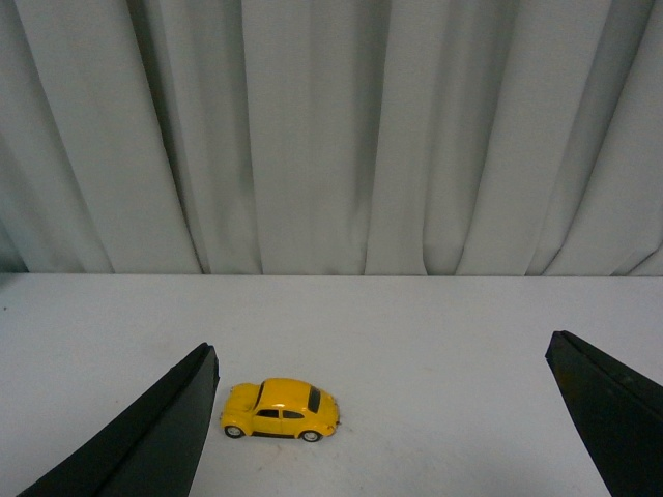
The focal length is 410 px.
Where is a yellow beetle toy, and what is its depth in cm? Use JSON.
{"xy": [281, 409], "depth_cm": 35.1}
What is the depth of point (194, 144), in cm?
46.4
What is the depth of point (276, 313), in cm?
52.7
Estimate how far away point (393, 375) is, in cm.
43.8
